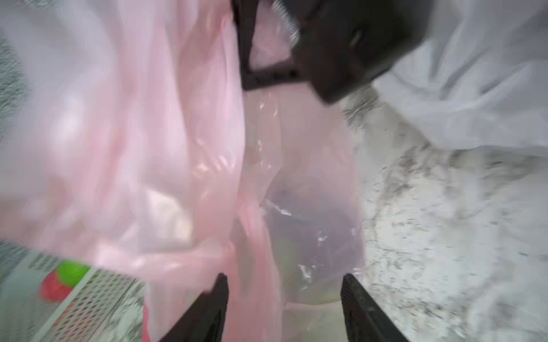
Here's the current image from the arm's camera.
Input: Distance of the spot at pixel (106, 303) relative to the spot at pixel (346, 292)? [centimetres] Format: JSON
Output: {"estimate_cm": 52.7}
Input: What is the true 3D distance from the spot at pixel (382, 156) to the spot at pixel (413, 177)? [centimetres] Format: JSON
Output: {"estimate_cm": 5.1}
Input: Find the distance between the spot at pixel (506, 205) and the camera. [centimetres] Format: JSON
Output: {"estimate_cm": 21.7}
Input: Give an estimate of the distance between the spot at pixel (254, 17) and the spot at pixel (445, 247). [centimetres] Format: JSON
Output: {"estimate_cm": 28.4}
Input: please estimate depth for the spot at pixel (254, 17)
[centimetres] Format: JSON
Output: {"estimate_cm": 8.0}
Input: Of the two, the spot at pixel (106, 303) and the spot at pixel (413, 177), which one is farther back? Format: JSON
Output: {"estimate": "spot at pixel (106, 303)"}
